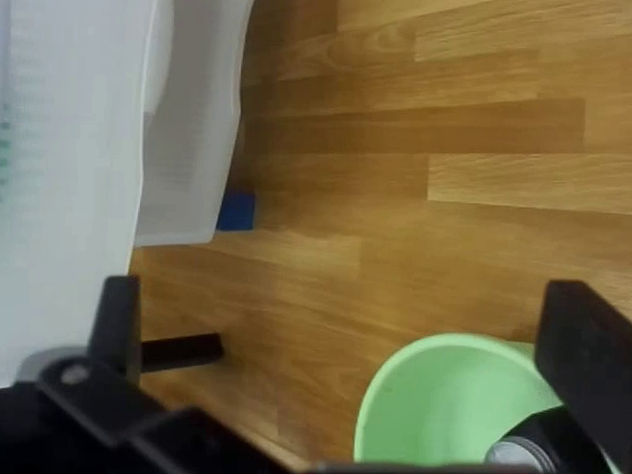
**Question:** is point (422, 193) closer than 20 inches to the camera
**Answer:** Yep.

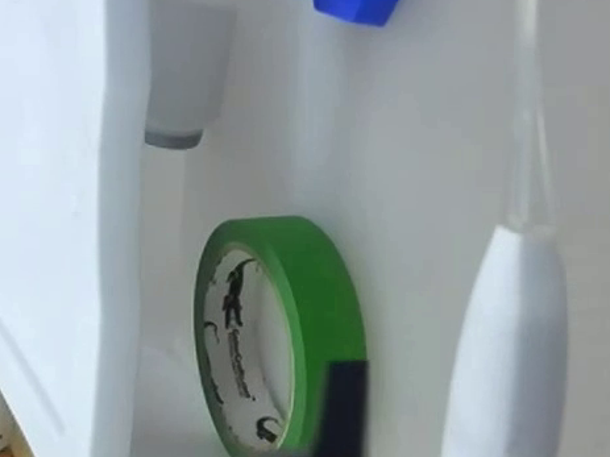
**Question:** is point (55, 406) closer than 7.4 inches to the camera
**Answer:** Nope.

